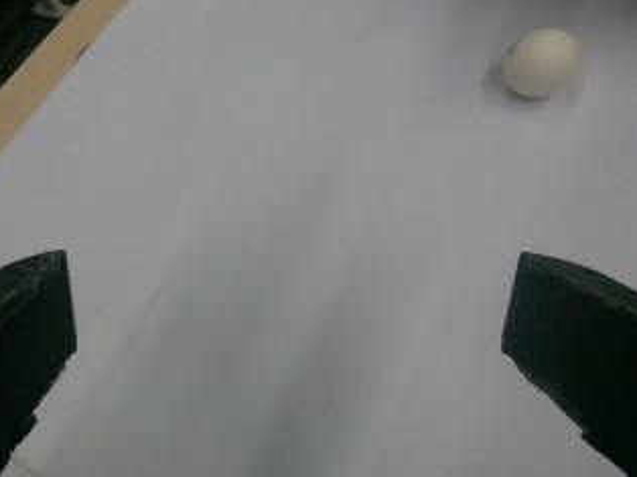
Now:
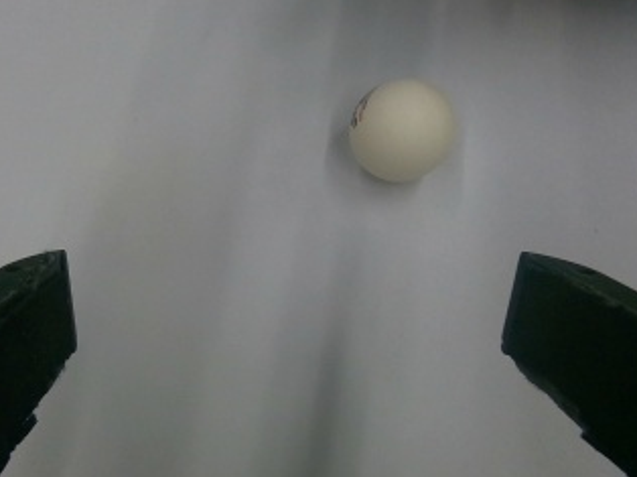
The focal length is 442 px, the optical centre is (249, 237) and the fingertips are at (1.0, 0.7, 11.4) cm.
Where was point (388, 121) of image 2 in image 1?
[533, 49]
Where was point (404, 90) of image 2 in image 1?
[550, 32]
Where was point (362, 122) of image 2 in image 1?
[516, 50]
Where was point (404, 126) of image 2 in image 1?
[544, 54]
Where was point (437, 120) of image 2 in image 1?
[568, 53]
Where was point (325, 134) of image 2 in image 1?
[486, 66]
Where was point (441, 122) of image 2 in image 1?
[570, 54]
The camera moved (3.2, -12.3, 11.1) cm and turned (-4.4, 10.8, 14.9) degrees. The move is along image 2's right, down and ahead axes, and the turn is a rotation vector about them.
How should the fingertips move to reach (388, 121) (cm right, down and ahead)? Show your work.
Same point in image 1: (533, 49)
Lens distortion: small
Without the rotation = (533, 49) rotated by (4.4, -10.8, -14.9) degrees = (379, -28)
Disparity in y = -28 - 121 = -149 px
Pixels from centre = -28 - 237 = -265 px
Depth = (focal length · move down - pixels from centre · move ahead) / disparity = (442 · (-12.3) - (-265) · 11.1) / (-149) = (-5436.6 - (-2941.5)) / (-149) = -2495.1 / (-149) = 16.7 cm
Right of the camera = (x - centre x) · depth / focal length = (388 - 249) · 16.7 / 442 = 5.3 cm
Down from the camera = (y - centre y) · depth / focal length = (121 - 237) · 16.7 / 442 = -4.4 cm
From the fingertips = (right, down, depth) - fingertips = (5.3, -4.4, 16.7) - (1.0, 0.7, 11.4) = (4.3, -5.1, 5.3) cm
Would closing now pinch that exact spot? no
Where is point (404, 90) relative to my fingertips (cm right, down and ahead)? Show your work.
Same point in image 1: (550, 32)
Lens distortion: small
Without the rotation = (550, 32) rotated by (4.4, -10.8, -14.9) degrees = (390, -47)
Disparity in y = -47 - 90 = -137 px
Pixels from centre = -47 - 237 = -284 px
Depth = (focal length · move down - pixels from centre · move ahead) / disparity = (442 · (-12.3) - (-284) · 11.1) / (-137) = (-5436.6 - (-3152.4)) / (-137) = -2284.2 / (-137) = 16.7 cm
Right of the camera = (x - centre x) · depth / focal length = (404 - 249) · 16.7 / 442 = 5.9 cm
Down from the camera = (y - centre y) · depth / focal length = (90 - 237) · 16.7 / 442 = -5.6 cm
From the fingertips = (right, down, depth) - fingertips = (5.9, -5.6, 16.7) - (1.0, 0.7, 11.4) = (4.9, -6.3, 5.3) cm
Would closing now pinch that exact spot? no
